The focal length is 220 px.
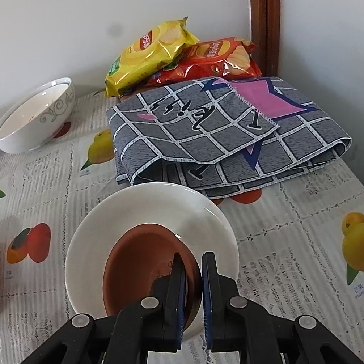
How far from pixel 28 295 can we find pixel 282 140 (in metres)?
0.334

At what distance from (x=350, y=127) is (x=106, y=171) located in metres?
0.421

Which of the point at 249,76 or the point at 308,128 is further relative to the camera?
the point at 249,76

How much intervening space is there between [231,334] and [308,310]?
130 millimetres

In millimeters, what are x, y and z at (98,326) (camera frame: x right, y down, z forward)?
(-31, 51, 65)

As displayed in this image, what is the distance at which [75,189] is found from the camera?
0.265 m

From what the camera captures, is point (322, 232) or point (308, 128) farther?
point (308, 128)

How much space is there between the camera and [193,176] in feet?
0.715

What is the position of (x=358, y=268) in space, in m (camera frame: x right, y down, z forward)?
(0.167, 0.078, 0.150)

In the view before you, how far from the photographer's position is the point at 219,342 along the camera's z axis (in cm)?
5.9

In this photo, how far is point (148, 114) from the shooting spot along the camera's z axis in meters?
0.275

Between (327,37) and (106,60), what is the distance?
458 millimetres

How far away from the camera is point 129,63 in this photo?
0.339 metres

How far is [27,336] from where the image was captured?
0.150m

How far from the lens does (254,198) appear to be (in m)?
0.218

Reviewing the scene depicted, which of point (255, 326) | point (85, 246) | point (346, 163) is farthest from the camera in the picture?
point (346, 163)

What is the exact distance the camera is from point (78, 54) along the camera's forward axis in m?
0.400
